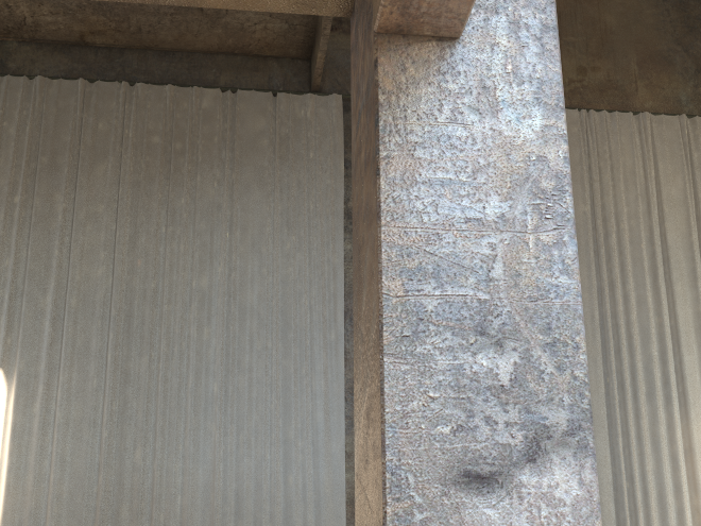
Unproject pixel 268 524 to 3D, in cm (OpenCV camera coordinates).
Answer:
(-99, 316, 1101)

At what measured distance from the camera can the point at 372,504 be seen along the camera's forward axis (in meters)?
3.15

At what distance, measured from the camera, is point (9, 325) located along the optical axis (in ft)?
37.9

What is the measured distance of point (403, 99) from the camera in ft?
11.7

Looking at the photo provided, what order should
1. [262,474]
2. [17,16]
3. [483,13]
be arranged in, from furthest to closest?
[17,16] → [262,474] → [483,13]

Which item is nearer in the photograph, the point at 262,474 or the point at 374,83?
the point at 374,83

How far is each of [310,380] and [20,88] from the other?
5693 mm

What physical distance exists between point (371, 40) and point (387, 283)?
1.04 metres

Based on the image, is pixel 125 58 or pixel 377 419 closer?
pixel 377 419

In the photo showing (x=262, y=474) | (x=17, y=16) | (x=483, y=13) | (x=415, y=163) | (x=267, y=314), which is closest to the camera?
(x=415, y=163)

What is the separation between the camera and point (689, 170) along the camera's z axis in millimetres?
13896

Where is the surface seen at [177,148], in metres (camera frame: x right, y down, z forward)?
(-2.36, -1.55, 12.87)

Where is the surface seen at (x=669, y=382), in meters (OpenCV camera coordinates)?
(4.20, 1.58, 12.48)

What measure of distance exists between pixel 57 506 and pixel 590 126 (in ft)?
29.6

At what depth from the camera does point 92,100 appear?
13.0 metres

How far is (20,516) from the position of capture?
10.6m

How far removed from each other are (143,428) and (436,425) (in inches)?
346

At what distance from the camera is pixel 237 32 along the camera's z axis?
13346 millimetres

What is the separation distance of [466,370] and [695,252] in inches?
437

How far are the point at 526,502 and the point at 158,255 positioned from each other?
977 cm

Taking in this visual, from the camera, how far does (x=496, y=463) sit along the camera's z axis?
3.05 metres

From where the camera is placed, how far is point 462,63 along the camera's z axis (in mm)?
3663

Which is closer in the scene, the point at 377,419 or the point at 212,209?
the point at 377,419
